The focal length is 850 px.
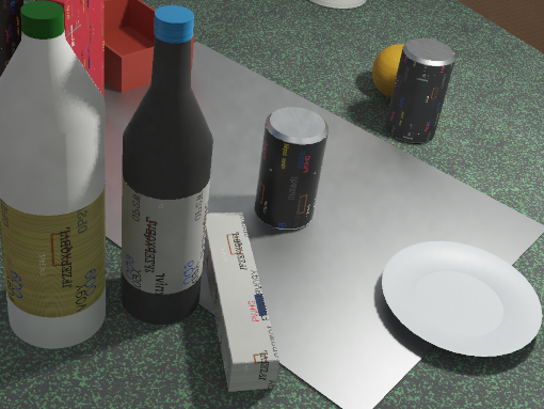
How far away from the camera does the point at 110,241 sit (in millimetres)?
887

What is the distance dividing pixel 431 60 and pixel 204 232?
16.16 inches

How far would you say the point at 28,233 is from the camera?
68.5 centimetres

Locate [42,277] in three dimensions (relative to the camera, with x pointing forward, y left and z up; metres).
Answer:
(0.714, 0.192, -0.060)

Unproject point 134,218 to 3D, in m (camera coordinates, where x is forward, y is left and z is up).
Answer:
(0.732, 0.118, -0.012)

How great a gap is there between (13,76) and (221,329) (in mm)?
298

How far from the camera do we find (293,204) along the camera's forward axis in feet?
2.964

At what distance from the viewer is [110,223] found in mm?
906

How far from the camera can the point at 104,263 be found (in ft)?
2.487

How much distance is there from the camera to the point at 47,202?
2.181 feet

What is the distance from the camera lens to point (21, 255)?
27.71 inches

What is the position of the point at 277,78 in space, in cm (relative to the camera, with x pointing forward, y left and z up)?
(119.0, -0.8, 17.7)

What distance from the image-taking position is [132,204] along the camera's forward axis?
2.378ft

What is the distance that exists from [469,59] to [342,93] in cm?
25.0

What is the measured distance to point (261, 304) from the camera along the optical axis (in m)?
0.785
